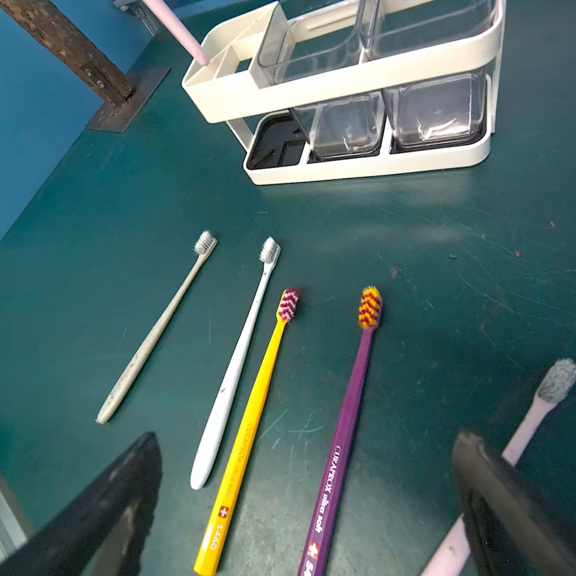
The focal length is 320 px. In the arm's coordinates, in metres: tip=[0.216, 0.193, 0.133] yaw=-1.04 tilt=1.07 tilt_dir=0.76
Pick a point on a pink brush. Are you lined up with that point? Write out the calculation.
Pink brush: at (451, 557)
Going straight down, the gripper lands at: (381, 470)
Error right in the image: about 0.030 m
Error up in the image: about -0.035 m
Image right, in the arm's axes = (cos(yaw), sin(yaw)) = (cos(-1.04), sin(-1.04)) = (0.506, -0.862)
Image up, in the arm's axes = (-sin(yaw), cos(yaw)) = (0.862, 0.506)
Move = error right * image right + error up * image up = 0.030 * (0.506, -0.862) + (-0.035) * (0.862, 0.506) = (-0.015, -0.044) m
Goal = tip + move = (0.216, 0.193) + (-0.015, -0.044) = (0.201, 0.149) m
Distance to move = sqrt((-0.015)^2 + (-0.044)^2) = 0.046 m
Lined up (within 0.02 m)? 0.046 >= 0.02, so no
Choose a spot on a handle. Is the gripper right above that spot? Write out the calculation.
Handle: at (211, 438)
Going straight down, the gripper lands at: (381, 470)
Error right in the image: about -0.120 m
Error up in the image: about 0.019 m
Image right, in the arm's axes = (cos(yaw), sin(yaw)) = (cos(-1.04), sin(-1.04)) = (0.506, -0.862)
Image up, in the arm's axes = (-sin(yaw), cos(yaw)) = (0.862, 0.506)
Move = error right * image right + error up * image up = -0.120 * (0.506, -0.862) + 0.019 * (0.862, 0.506) = (-0.044, 0.113) m
Goal = tip + move = (0.216, 0.193) + (-0.044, 0.113) = (0.172, 0.306) m
Distance to move = sqrt((-0.044)^2 + 0.113^2) = 0.121 m
Lined up (within 0.02 m)? 0.121 >= 0.02, so no
